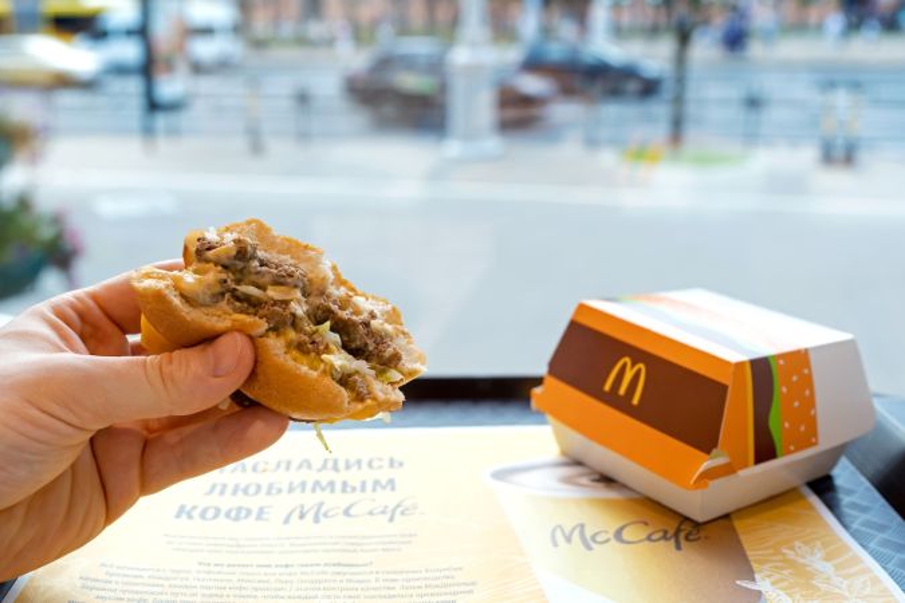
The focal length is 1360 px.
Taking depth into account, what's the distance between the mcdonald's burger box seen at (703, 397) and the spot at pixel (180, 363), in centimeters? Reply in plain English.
A straight line from the mcdonald's burger box seen at (703, 397) to the spot at pixel (180, 363) would be 19.4 cm long.
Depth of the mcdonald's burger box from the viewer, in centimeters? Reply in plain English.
The mcdonald's burger box lies at roughly 51.1 cm from the camera.
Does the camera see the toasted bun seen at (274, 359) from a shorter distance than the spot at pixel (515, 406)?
Yes
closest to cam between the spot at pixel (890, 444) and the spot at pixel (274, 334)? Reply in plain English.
The spot at pixel (890, 444) and the spot at pixel (274, 334) differ in depth, and the closer of them is the spot at pixel (274, 334).
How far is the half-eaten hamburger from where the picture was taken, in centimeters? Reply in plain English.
The half-eaten hamburger appears at a camera distance of 49.0 cm.
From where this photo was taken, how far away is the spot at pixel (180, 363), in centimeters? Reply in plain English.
The spot at pixel (180, 363) has a depth from the camera of 45.6 cm.
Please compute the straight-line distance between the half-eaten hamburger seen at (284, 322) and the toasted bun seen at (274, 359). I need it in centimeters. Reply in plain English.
The toasted bun seen at (274, 359) lies at a distance from the half-eaten hamburger seen at (284, 322) of about 1.9 cm.
